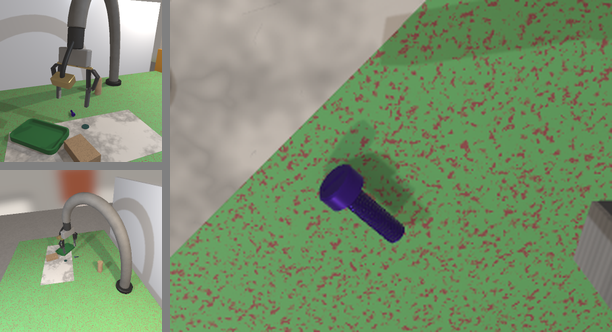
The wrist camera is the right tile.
Q: Is it the case that the bolt at pixel (x=349, y=194) lies farther from the camera than point (x=183, y=29)? True or false?
A: True
Q: i need the depth for point (x=346, y=166)
A: Around 175 mm
Q: What's the depth to point (x=564, y=237)?
A: Around 217 mm
Q: What's the distance to point (x=397, y=152) from the camera position?
A: Around 184 mm
Q: Estimate the true distance between point (x=397, y=152) and the bolt at pixel (x=349, y=194).
A: Around 25 mm
Q: For this image, determine the depth of point (x=349, y=52).
A: Around 163 mm
Q: Tell me if point (x=526, y=63) is beyond 400 mm from the camera. True or false?
A: False
